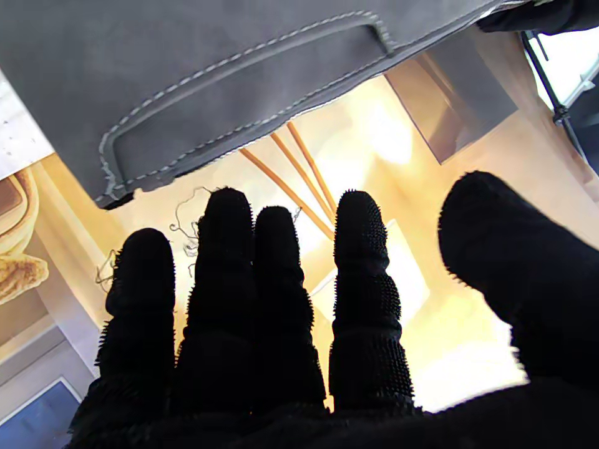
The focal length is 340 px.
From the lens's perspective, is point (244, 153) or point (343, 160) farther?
point (343, 160)

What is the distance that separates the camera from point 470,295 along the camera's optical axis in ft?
2.39

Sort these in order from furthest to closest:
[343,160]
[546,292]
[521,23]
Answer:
[343,160] → [521,23] → [546,292]

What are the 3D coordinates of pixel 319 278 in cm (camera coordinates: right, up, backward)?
(3.3, -9.1, -58.0)

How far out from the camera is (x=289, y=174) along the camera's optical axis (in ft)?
1.94

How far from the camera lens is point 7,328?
0.40 meters

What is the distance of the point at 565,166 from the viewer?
958 millimetres

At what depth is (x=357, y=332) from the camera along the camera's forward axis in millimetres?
102

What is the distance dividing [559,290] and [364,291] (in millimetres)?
55

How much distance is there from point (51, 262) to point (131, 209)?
0.12 m

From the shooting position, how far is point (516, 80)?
0.94m

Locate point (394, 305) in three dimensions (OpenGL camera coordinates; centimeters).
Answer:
(2.9, -2.5, -10.8)

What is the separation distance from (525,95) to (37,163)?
1.11 metres

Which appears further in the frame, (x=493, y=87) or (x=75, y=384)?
(x=493, y=87)

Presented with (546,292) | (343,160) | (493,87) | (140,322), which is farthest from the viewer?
(493,87)

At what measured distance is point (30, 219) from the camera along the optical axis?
431mm

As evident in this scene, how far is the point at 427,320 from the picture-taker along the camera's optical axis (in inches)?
26.32

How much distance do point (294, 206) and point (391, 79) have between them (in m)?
0.38

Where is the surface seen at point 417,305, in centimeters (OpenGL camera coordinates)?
(22.3, -15.4, -66.4)

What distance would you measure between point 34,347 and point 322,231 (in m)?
0.44

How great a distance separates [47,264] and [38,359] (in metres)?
0.12

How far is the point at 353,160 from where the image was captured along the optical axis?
655 millimetres

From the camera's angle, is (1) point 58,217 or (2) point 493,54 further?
(2) point 493,54
